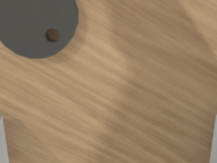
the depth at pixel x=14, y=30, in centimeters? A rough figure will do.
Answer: Approx. 8 cm
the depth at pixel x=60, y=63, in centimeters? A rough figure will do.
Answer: Approx. 8 cm
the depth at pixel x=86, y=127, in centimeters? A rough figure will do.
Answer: Approx. 9 cm
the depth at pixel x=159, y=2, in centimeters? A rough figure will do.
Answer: Approx. 8 cm
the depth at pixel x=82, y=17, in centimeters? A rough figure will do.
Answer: Approx. 8 cm
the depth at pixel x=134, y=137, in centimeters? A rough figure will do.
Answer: Approx. 9 cm
